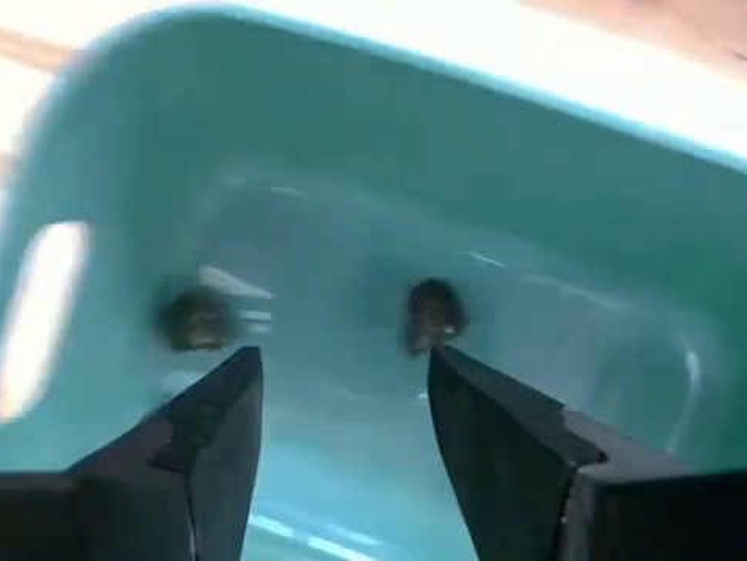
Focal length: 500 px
Measured along the approach axis, the fingertips are short of the small dark trinket located at column 436, row 312 by 4.5 cm.
The left/right gap between the gripper fingers and the small dark trinket located at column 436, row 312 measures 3.0 cm right.
